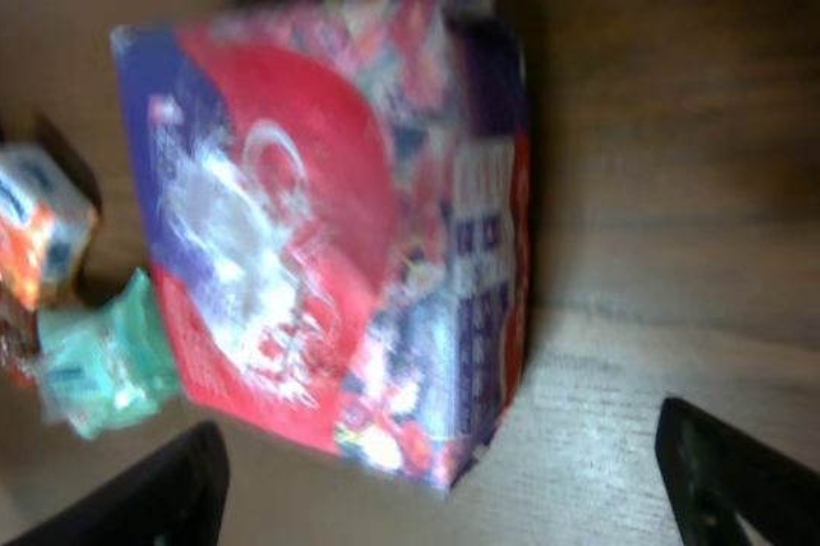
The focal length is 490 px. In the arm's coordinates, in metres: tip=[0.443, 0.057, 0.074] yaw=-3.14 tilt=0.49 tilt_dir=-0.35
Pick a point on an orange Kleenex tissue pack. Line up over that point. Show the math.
Orange Kleenex tissue pack: pixel (38, 214)
Spot straight below the gripper: (499, 362)
Error right in the image ≈ -0.242 m
Error up in the image ≈ 0.021 m
Image right, in the arm's axes = (cos(yaw), sin(yaw)) = (cos(-3.14), sin(-3.14)) = (-1.000, -0.002)
Image up, in the arm's axes = (-sin(yaw), cos(yaw)) = (0.002, -1.000)
Move = error right * image right + error up * image up = -0.242 * (-1.000, -0.002) + 0.021 * (0.002, -1.000) = (0.242, -0.021) m
Target = tip + move = (0.443, 0.057) + (0.242, -0.021) = (0.685, 0.036) m
Distance to move = sqrt(0.242^2 + (-0.021)^2) = 0.243 m
Lined up before the move (within 0.02 m)? 0.243 >= 0.02, so no
